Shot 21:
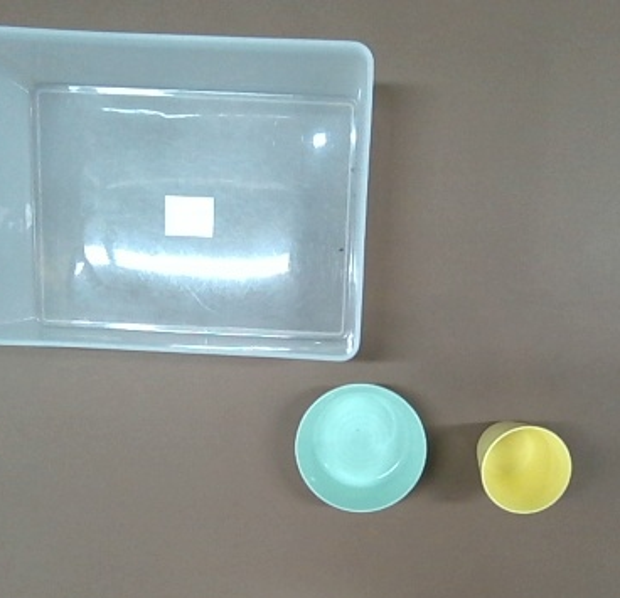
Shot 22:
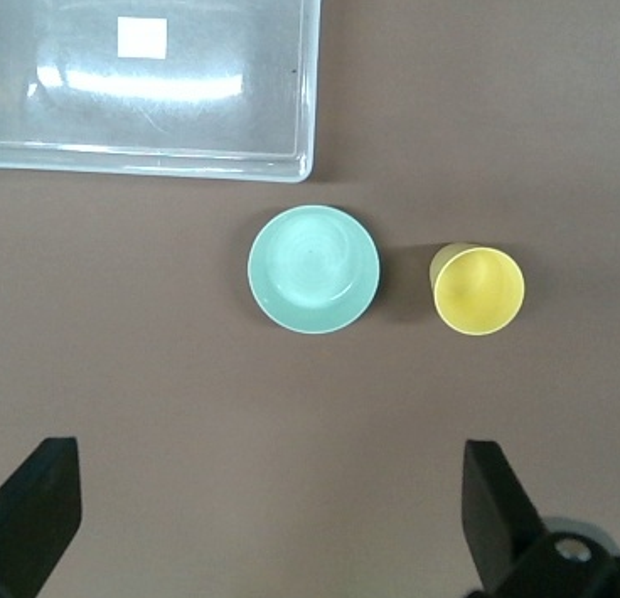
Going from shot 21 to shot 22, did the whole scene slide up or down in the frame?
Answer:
up
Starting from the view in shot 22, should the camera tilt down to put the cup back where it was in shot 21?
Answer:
no
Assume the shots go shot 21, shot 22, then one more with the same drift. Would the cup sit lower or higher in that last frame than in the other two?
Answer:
higher
